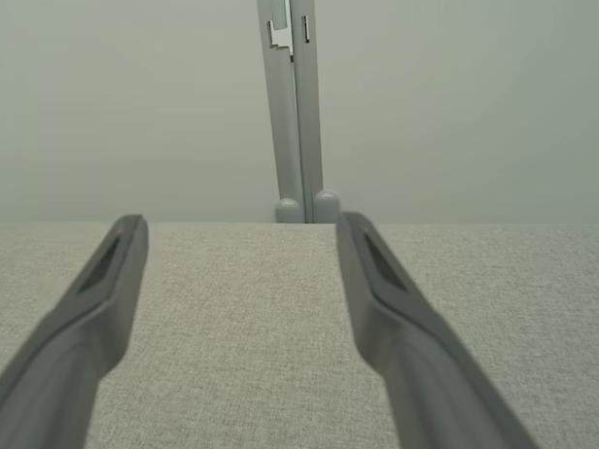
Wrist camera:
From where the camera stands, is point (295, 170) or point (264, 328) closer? Point (264, 328).
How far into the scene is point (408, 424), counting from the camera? Approx. 75 mm.
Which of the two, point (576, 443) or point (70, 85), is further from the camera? Point (70, 85).
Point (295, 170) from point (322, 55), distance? Approx. 162 mm.
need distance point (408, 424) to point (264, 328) Approx. 217 mm.
